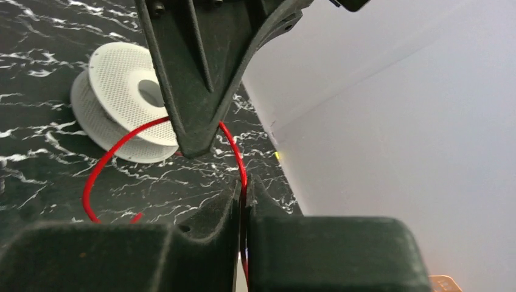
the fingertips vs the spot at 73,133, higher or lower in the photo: lower
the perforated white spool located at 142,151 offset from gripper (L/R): 186 mm left
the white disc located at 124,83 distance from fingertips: 339 mm
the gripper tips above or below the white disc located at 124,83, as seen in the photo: below
